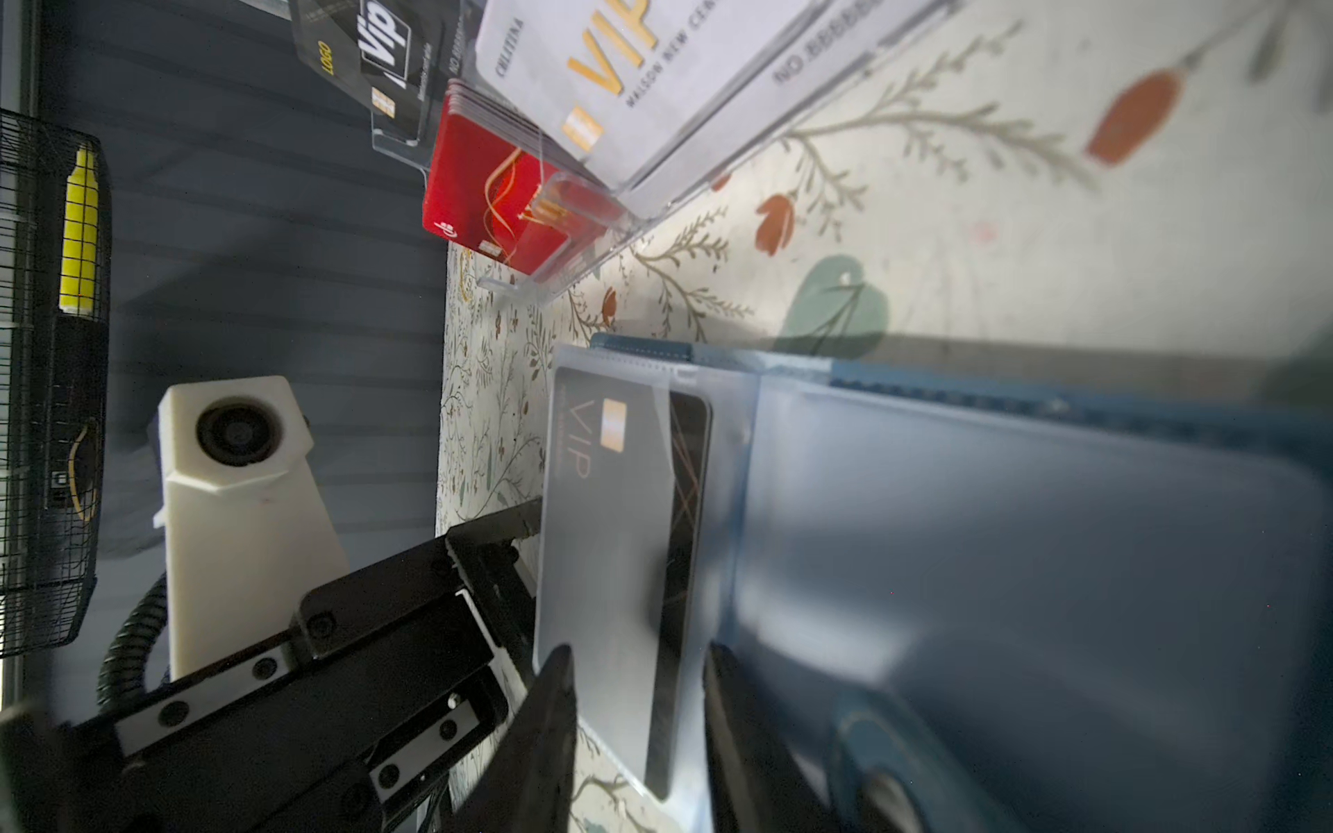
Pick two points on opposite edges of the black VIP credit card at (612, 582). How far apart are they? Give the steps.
Physical size ≈ 8.2 cm
Edges: (597, 734), (633, 382)
Apparent size = √((633 - 597)² + (734 - 382)²) = 354 px
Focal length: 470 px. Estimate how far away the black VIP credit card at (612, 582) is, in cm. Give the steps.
Depth = focal length · physical size / apparent size = 470 · 8.2 / 354 = 10.9 cm
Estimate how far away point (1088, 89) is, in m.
0.053
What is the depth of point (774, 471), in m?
0.082
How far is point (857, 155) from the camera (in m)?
0.080
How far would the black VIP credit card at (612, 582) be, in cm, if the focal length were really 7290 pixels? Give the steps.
Depth = focal length · physical size / apparent size = 7290 · 8.2 / 354 = 168.9 cm
